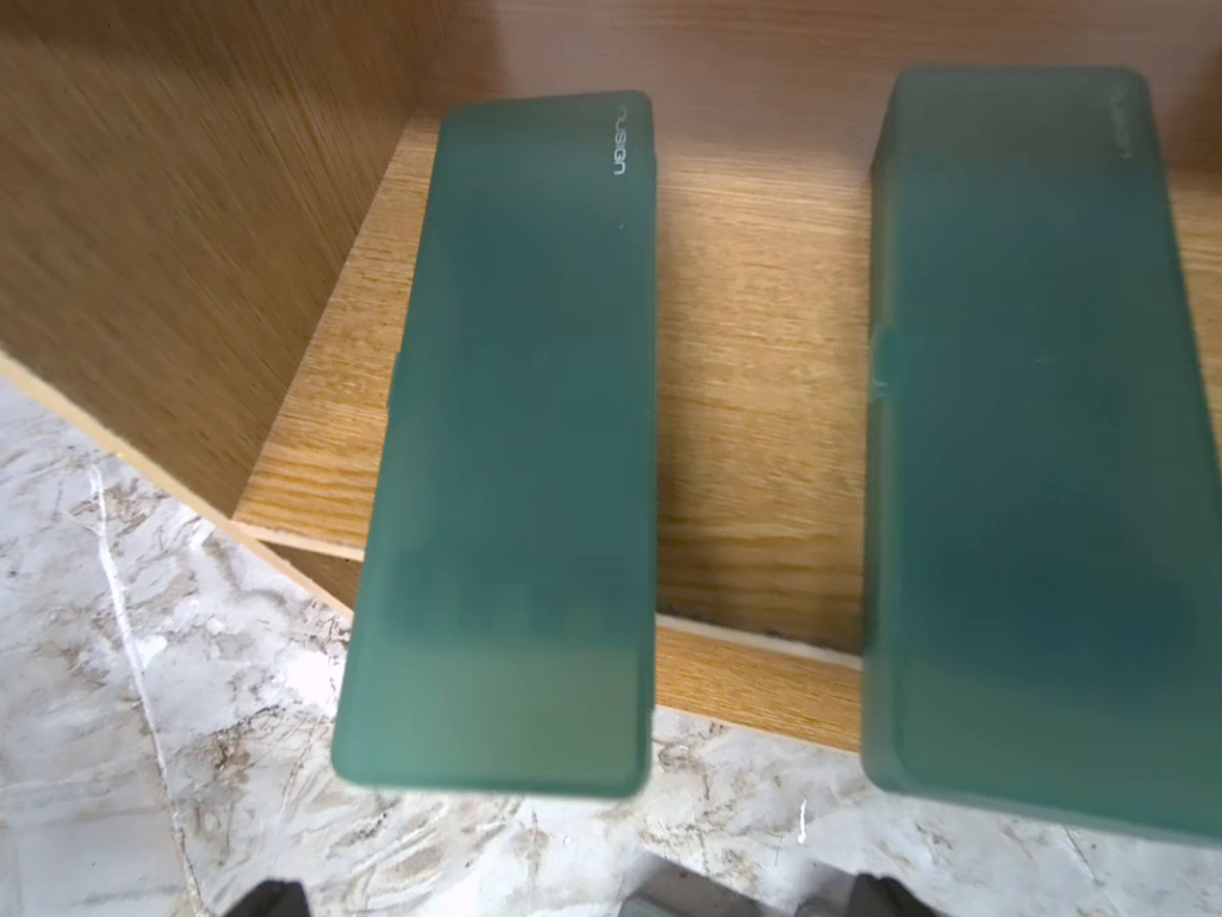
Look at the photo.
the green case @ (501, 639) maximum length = 0.19 m
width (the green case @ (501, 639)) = 0.07 m
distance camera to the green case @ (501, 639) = 0.14 m
